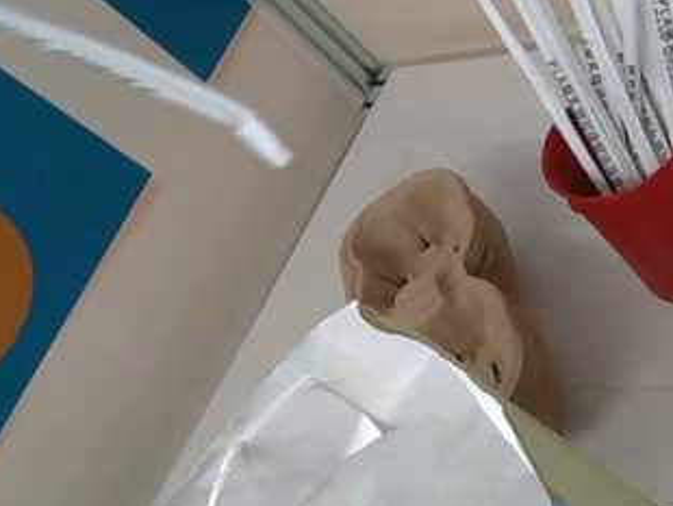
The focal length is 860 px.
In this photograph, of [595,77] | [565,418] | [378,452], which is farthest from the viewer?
[565,418]

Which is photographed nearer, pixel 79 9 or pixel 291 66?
pixel 79 9

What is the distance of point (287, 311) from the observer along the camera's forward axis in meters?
0.824

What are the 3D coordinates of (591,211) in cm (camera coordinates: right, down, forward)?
(13.8, -2.3, 45.1)

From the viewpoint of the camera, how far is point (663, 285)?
49.3cm

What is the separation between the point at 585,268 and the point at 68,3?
1.727 ft

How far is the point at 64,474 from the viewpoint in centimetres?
83.9

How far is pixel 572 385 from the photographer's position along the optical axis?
0.528 meters

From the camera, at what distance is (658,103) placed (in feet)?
1.510

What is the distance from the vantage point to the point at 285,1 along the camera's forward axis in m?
0.925

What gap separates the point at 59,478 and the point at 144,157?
0.318 m

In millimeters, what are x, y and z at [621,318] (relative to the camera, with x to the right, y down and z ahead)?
(183, 41, 528)

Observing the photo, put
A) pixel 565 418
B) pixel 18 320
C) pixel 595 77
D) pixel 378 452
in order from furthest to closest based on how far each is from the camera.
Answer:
pixel 18 320, pixel 565 418, pixel 595 77, pixel 378 452

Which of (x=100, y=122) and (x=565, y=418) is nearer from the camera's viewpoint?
(x=565, y=418)

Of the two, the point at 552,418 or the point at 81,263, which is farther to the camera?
the point at 81,263

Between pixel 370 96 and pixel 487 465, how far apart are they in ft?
2.317

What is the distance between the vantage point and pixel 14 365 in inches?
31.84

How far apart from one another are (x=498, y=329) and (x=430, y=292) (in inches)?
2.48

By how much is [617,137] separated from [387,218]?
7.29 inches

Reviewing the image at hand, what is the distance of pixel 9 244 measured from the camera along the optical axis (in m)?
0.804

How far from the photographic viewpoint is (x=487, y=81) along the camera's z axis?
2.595ft

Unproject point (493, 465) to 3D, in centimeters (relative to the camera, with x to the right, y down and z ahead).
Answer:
(6.2, 8.4, 32.8)

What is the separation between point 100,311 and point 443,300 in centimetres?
44.1
